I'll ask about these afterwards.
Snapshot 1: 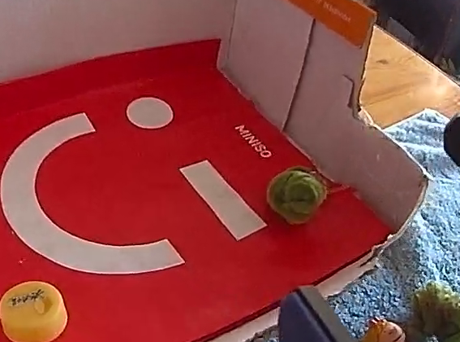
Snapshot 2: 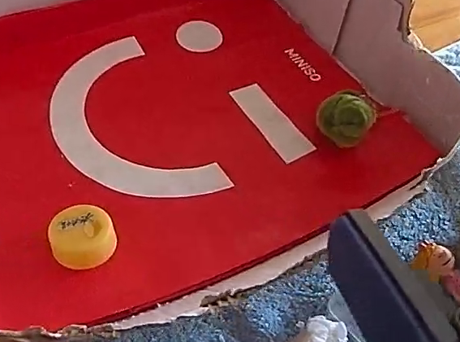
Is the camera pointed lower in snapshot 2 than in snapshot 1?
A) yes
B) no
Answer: A) yes
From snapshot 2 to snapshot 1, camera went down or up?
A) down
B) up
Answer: B) up
